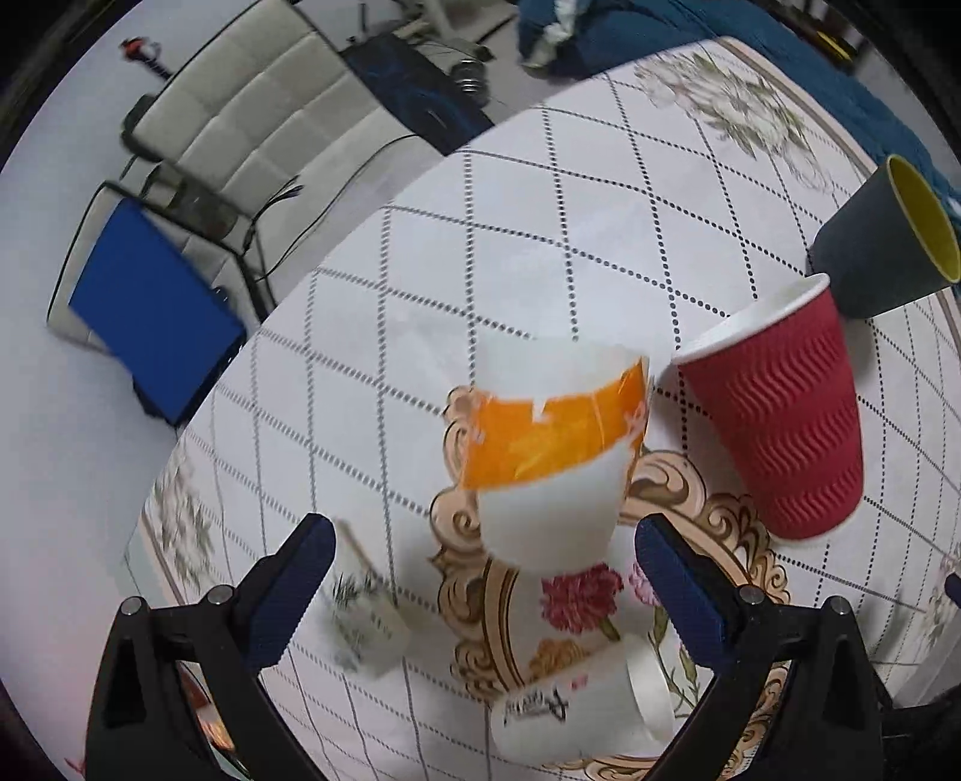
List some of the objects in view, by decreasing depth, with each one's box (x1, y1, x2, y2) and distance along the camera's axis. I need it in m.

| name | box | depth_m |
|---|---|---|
| white paper cup | [312, 520, 410, 680] | 0.160 |
| white paper cup | [476, 339, 648, 575] | 0.127 |
| white orange paper cup | [461, 339, 649, 574] | 0.120 |

